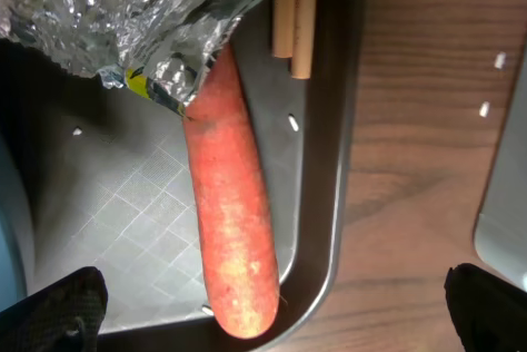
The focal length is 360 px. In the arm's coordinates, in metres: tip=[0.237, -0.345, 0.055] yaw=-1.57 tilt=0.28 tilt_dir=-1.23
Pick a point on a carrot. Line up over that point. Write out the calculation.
Carrot: pixel (241, 274)
Where the gripper would land: (249, 221)
Error right in the picture ≈ -0.004 m
Error up in the picture ≈ -0.020 m
Picture right, in the arm's axes = (cos(yaw), sin(yaw)) = (cos(-1.57), sin(-1.57)) = (0.001, -1.000)
Picture up, in the arm's axes = (-sin(yaw), cos(yaw)) = (1.000, 0.001)
Move = error right × picture right + error up × picture up = -0.004 × (0.001, -1.000) + (-0.020) × (1.000, 0.001) = (-0.020, 0.004) m
New position = tip + move = (0.237, -0.345) + (-0.020, 0.004) = (0.217, -0.341) m
Distance to move = √((-0.020)² + 0.004²) = 0.02040 m
Already lined up (within 0.02 m)? 0.02040 ≥ 0.02, so no
